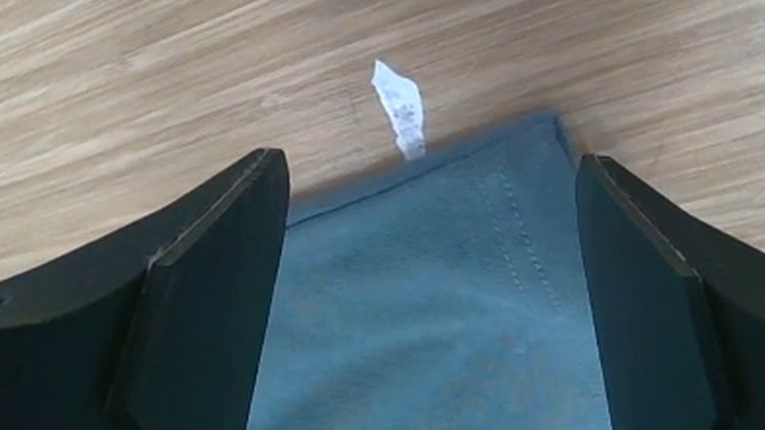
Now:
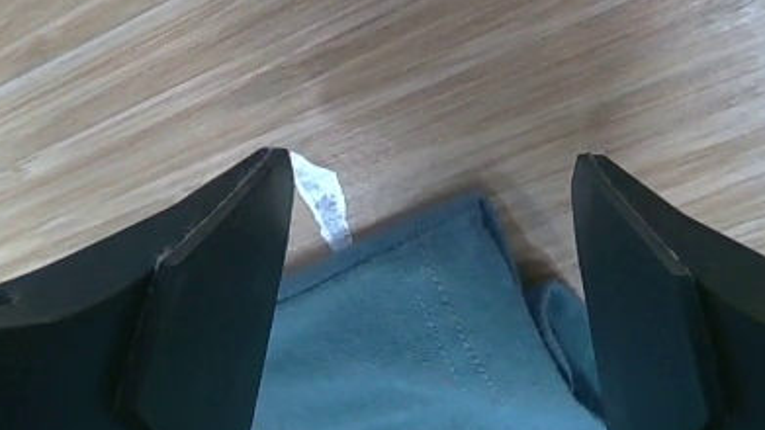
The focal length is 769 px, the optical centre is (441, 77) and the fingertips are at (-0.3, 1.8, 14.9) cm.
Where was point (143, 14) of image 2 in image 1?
out of view
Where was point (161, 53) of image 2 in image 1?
out of view
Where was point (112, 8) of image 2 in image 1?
out of view
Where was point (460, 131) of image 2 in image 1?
[540, 50]
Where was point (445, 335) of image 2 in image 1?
[510, 240]
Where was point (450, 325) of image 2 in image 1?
[517, 230]
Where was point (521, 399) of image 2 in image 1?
[579, 308]
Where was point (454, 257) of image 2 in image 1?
[527, 165]
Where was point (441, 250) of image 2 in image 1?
[514, 158]
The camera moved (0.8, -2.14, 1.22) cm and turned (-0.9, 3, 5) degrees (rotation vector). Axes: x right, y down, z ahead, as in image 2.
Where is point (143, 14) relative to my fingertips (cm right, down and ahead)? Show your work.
Same point in image 1: out of view, so can't triangulate
Depth by eye ≈ 16.3 cm
Right of the camera = (x − centre x) × depth ÷ focal length = (143 − 441) × 16.3 ÷ 769 = -6.3 cm
Down from the camera = (y − centre y) × depth ÷ focal length = (14 − 77) × 16.3 ÷ 769 = -1.3 cm
From the fingertips = (right, down, depth) − fingertips = (-6.3, -1.3, 16.3) − (-0.3, 1.8, 14.9) = (-6.0, -3.1, 1.4) cm
Would closing now pinch that exact spot? no
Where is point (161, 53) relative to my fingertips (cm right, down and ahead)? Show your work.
Same point in image 1: out of view, so can't triangulate
Depth by eye ≈ 16.6 cm
Right of the camera = (x − centre x) × depth ÷ focal length = (161 − 441) × 16.6 ÷ 769 = -6.0 cm
Down from the camera = (y − centre y) × depth ÷ focal length = (53 − 77) × 16.6 ÷ 769 = -0.5 cm
From the fingertips = (right, down, depth) − fingertips = (-6.0, -0.5, 16.6) − (-0.3, 1.8, 14.9) = (-5.7, -2.3, 1.7) cm
Would closing now pinch that exact spot? no
